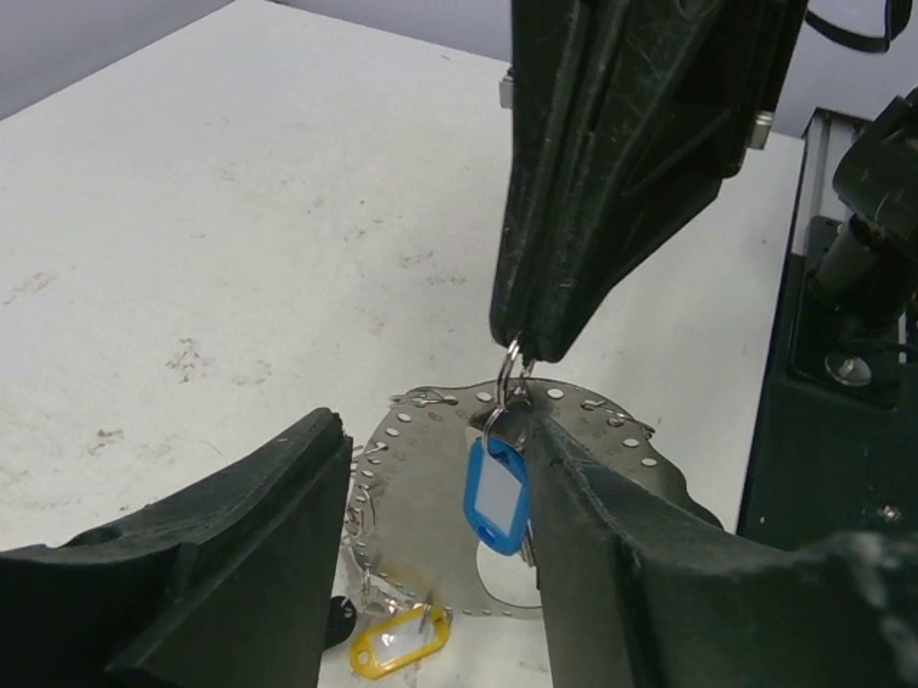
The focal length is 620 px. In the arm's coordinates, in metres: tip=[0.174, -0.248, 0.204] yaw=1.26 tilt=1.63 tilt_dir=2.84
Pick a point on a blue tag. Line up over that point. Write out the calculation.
Blue tag: at (496, 481)
Spot straight below the gripper: (418, 666)
Error right in the image: about 0.018 m
Error up in the image: about -0.003 m
Image right, in the arm's axes = (cos(yaw), sin(yaw)) = (cos(1.26), sin(1.26)) = (0.306, 0.952)
Image up, in the arm's axes = (-sin(yaw), cos(yaw)) = (-0.952, 0.306)
Move = error right * image right + error up * image up = 0.018 * (0.306, 0.952) + (-0.003) * (-0.952, 0.306) = (0.008, 0.016) m
Goal = tip + move = (0.174, -0.248) + (0.008, 0.016) = (0.182, -0.232) m
Length of the move = sqrt(0.008^2 + 0.016^2) = 0.018 m
Lined up before the move (within 0.02 m)? 0.018 < 0.02, so yes
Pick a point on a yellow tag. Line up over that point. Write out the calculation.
Yellow tag: at (391, 645)
Spot straight below the gripper: (418, 666)
Error right in the image: about -0.013 m
Error up in the image: about 0.008 m
Image right, in the arm's axes = (cos(yaw), sin(yaw)) = (cos(1.26), sin(1.26)) = (0.306, 0.952)
Image up, in the arm's axes = (-sin(yaw), cos(yaw)) = (-0.952, 0.306)
Move = error right * image right + error up * image up = -0.013 * (0.306, 0.952) + 0.008 * (-0.952, 0.306) = (-0.012, -0.010) m
Goal = tip + move = (0.174, -0.248) + (-0.012, -0.010) = (0.162, -0.258) m
Length of the move = sqrt((-0.012)^2 + (-0.010)^2) = 0.016 m
Lined up before the move (within 0.02 m)? 0.016 < 0.02, so yes
